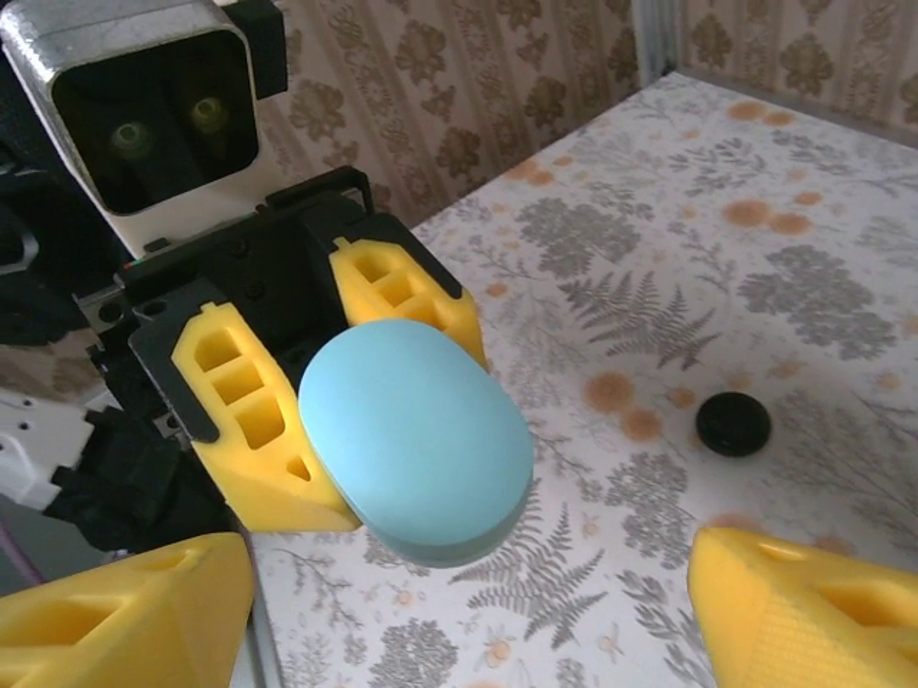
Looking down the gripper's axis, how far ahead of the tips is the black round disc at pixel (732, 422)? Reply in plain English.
The along-axis distance from the fingertips to the black round disc at pixel (732, 422) works out to 258mm.
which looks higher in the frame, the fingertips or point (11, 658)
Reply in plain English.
In the frame, the fingertips appear higher than point (11, 658).
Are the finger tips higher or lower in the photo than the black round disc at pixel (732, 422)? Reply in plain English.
The finger tips are lower in the photo.
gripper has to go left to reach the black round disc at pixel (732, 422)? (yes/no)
no
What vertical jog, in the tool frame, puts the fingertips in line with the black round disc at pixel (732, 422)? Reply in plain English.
For the arm to point straight at the black round disc at pixel (732, 422), its up/down shift in the gripper's frame is 142mm down.
